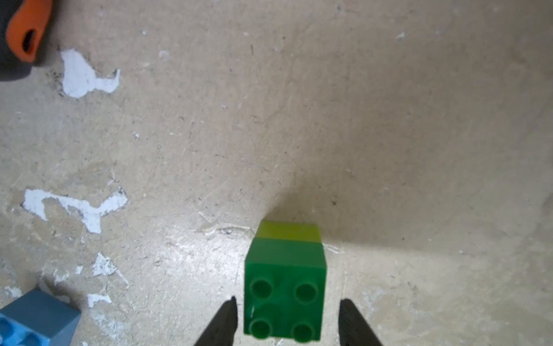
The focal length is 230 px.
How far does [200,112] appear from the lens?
0.117 metres

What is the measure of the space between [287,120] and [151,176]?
7.7 cm

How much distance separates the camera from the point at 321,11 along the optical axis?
104mm

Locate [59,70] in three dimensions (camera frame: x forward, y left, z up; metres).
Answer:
(0.120, 0.107, 0.047)

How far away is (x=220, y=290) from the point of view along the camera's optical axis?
0.133 metres

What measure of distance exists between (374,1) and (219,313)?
13.5 centimetres

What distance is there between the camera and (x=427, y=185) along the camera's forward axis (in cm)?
11.2

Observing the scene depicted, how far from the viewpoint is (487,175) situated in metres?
0.109

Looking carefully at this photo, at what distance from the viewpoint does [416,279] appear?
121 millimetres

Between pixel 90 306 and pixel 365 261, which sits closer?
pixel 365 261

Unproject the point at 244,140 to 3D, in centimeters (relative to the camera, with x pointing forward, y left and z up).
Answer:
(11.7, 1.6, 1.5)

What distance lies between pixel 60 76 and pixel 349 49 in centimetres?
14.2

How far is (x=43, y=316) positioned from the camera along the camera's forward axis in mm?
134

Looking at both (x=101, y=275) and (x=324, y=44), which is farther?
(x=101, y=275)

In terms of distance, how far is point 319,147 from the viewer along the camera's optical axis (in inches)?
4.50

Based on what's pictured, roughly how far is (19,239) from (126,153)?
0.087m

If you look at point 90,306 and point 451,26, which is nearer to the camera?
point 451,26

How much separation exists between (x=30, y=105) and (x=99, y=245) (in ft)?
0.250

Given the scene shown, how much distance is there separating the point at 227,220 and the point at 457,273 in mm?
128

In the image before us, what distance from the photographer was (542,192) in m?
0.108

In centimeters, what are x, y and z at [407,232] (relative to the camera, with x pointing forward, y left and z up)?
(11.7, -6.9, -2.9)
